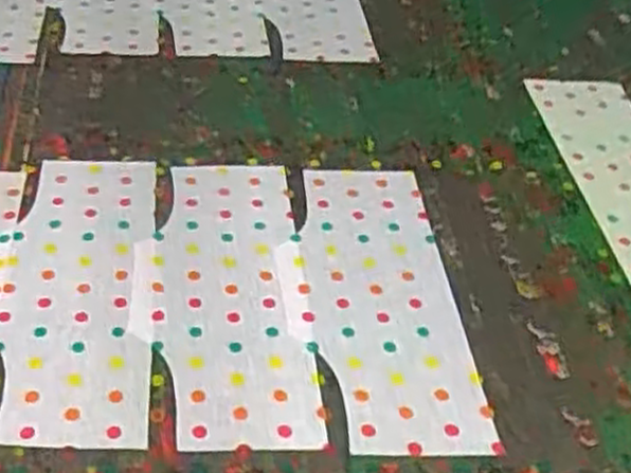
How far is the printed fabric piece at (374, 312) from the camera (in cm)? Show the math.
Edge pixels: (326, 171), (420, 456)
Actual span ~ 23.3 cm
Apparent span = sqrt((420 - 326)**2 + (456 - 171)**2) = 300 px
Focal length ~ 830 px
Distance = focal length * actual span / apparent span = 830 * 23.3 / 300 = 64.5 cm
